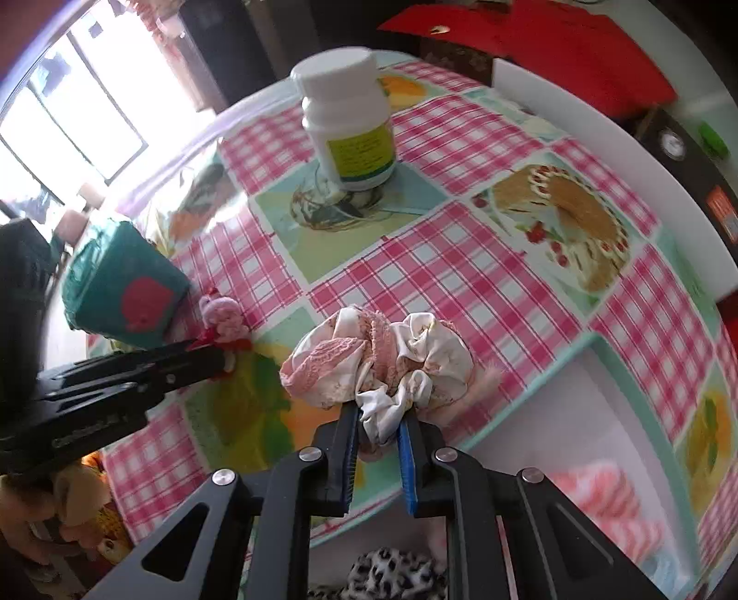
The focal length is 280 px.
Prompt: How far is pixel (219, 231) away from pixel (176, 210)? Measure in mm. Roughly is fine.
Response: 87 millimetres

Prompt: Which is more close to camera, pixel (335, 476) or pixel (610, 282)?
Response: pixel (335, 476)

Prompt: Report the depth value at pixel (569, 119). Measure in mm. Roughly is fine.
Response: 203 millimetres

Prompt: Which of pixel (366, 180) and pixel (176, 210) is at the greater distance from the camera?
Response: pixel (176, 210)

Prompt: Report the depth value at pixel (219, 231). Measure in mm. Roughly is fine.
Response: 205 millimetres

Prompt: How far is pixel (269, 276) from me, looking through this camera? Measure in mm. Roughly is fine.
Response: 180 millimetres

